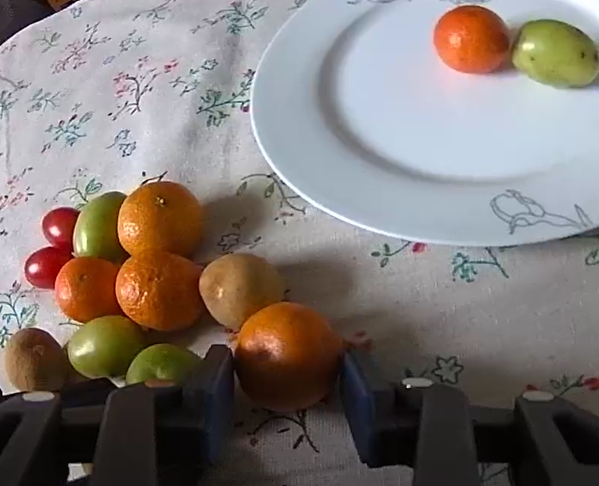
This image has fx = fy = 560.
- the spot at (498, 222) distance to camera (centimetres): 17.2
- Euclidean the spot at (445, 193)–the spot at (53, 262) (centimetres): 16.9
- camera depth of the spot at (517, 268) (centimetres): 17.4
